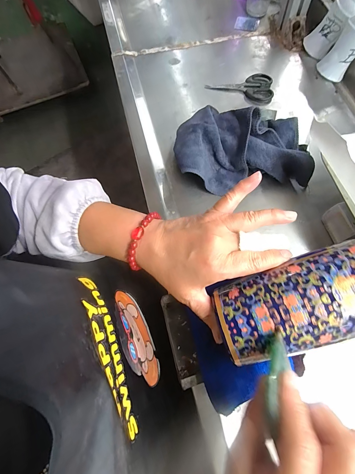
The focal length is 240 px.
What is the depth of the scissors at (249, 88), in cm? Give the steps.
Edge pixels: (206, 85), (268, 104)
Actual size across the view ≈ 12.9 cm
Size in the image = √((268 − 206)² + (104 − 85)²) = 65 px
Distance = focal length × actual size / size in the image = 240 × 12.9 / 65 = 47.6 cm
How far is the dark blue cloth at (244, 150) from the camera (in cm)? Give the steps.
Edge pixels: (177, 165), (310, 153)
Actual size across the view ≈ 22.0 cm
Size in the image = √((310 − 177)² + (165 − 153)²) = 134 px
Distance = focal length × actual size / size in the image = 240 × 22.0 / 134 = 39.4 cm
